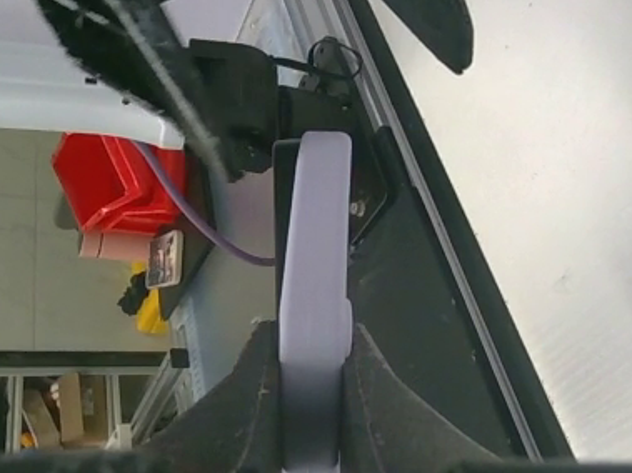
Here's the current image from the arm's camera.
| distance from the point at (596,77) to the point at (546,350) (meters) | 0.148 |
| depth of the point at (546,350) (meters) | 0.352 |
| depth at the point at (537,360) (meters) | 0.358 |
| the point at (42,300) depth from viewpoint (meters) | 2.643 |
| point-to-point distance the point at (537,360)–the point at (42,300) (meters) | 2.607 |
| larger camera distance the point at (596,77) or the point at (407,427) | point at (596,77) |
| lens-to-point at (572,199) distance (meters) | 0.347 |
